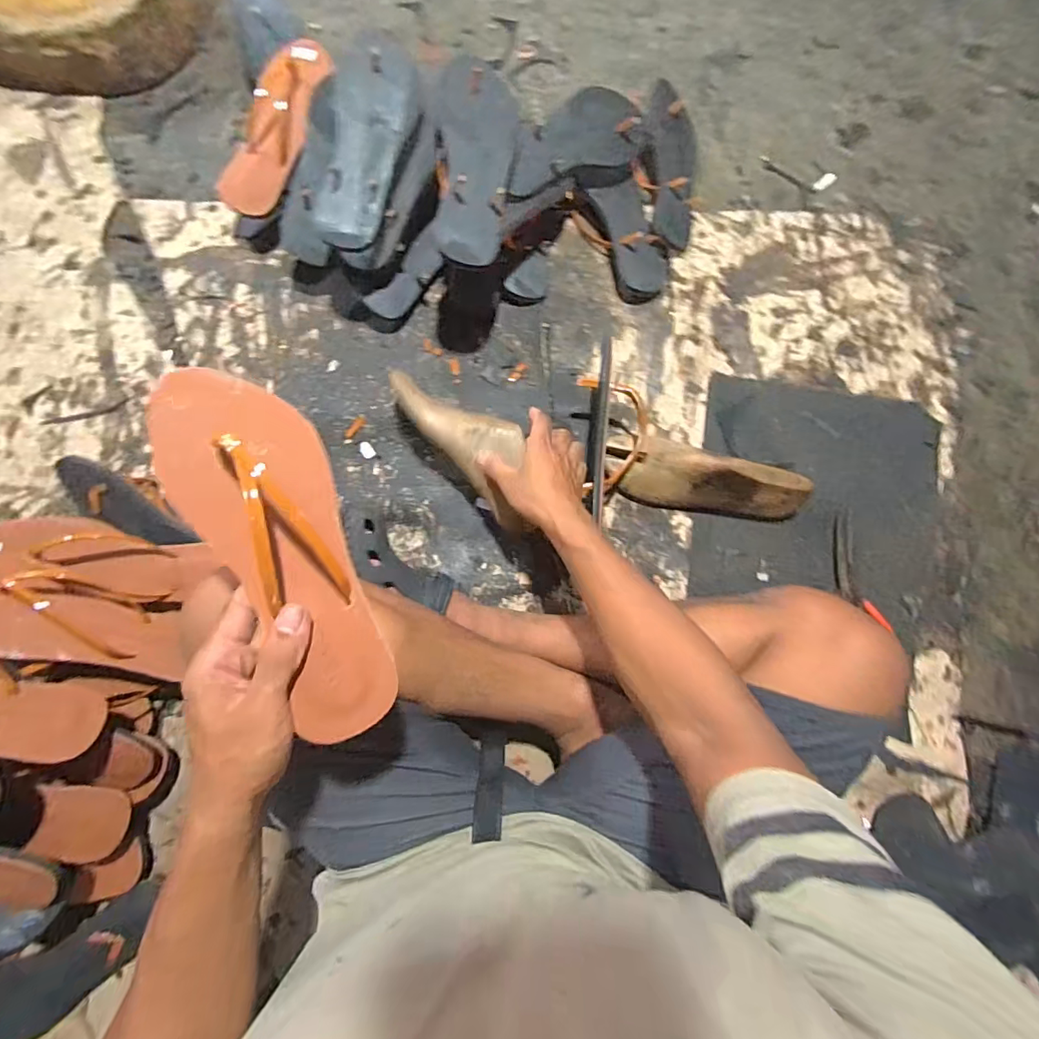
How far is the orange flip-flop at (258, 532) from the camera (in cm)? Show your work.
Opposite edges: (179, 368), (376, 724)
True span: about 26.9 cm
Span in the image = sqrt((376 - 179)^2 + (724 - 368)^2) = 407 px
Focal length: about 510 px
Depth = focal length * true span / span in the image = 510 * 26.9 / 407 = 33.7 cm
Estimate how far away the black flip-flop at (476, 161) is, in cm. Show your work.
Opposite edges: (475, 58), (475, 267)
True span: about 23.0 cm
Span in the image = 267 - 58 = 209 px
Depth = focal length * true span / span in the image = 510 * 23.0 / 209 = 56.1 cm
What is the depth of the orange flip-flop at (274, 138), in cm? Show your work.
Opposite edges: (308, 39), (240, 215)
True span: about 23.5 cm
Span in the image = sqrt((308 - 240)^2 + (215 - 39)^2) = 189 px
Depth = focal length * true span / span in the image = 510 * 23.5 / 189 = 63.4 cm
